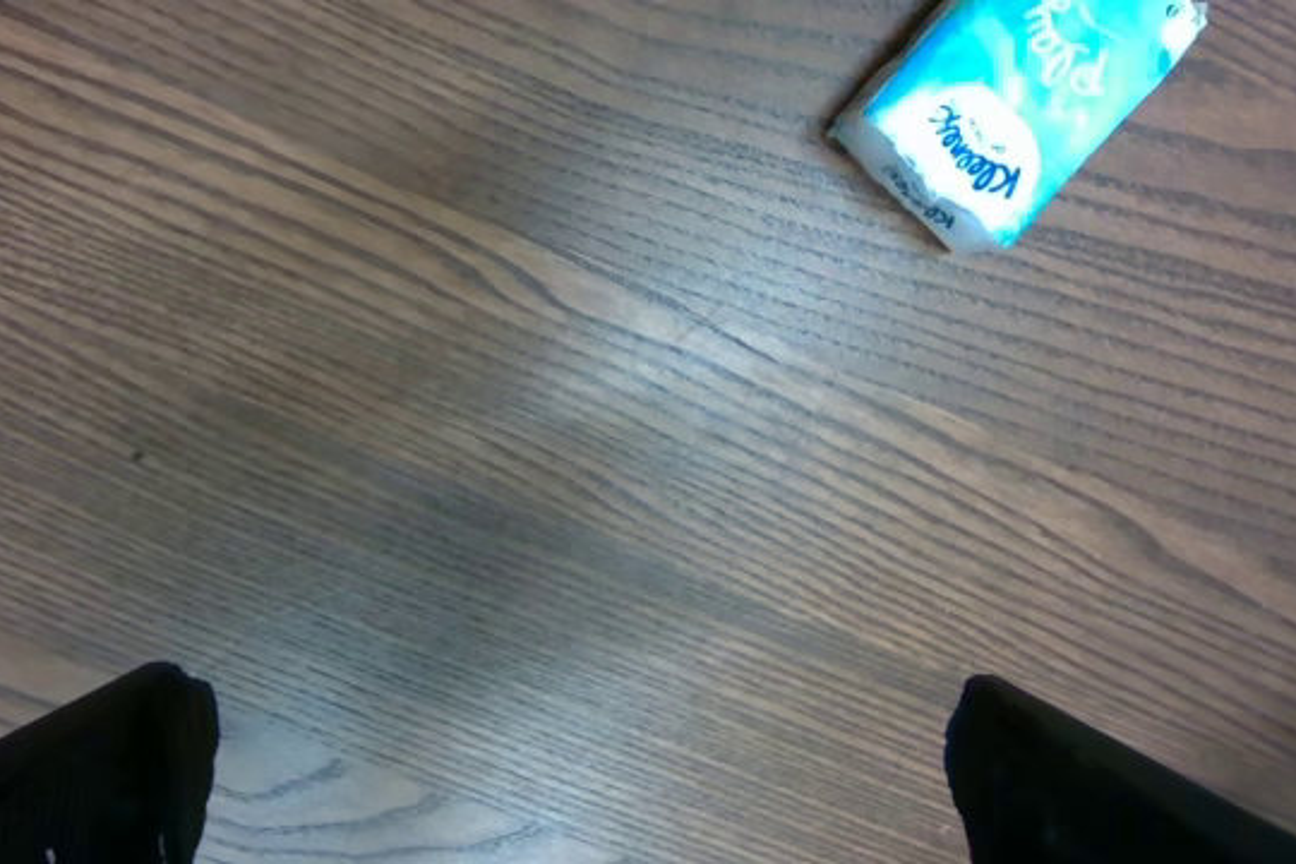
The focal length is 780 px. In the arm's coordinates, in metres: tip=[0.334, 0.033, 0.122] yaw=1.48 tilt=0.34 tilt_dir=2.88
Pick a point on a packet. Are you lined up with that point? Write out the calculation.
Packet: at (985, 116)
Where the gripper would land: (542, 497)
Error right in the picture ≈ 0.106 m
Error up in the picture ≈ 0.100 m
Picture right, in the arm's axes = (cos(yaw), sin(yaw)) = (cos(1.48), sin(1.48)) = (0.091, 0.996)
Picture up, in the arm's axes = (-sin(yaw), cos(yaw)) = (-0.996, 0.091)
Move = error right · picture right + error up · picture up = 0.106 · (0.091, 0.996) + 0.100 · (-0.996, 0.091) = (-0.090, 0.115) m
Goal = tip + move = (0.334, 0.033) + (-0.090, 0.115) = (0.244, 0.148) m
Length of the move = √((-0.090)² + 0.115²) = 0.146 m
Lined up (within 0.02 m)? 0.146 ≥ 0.02, so no
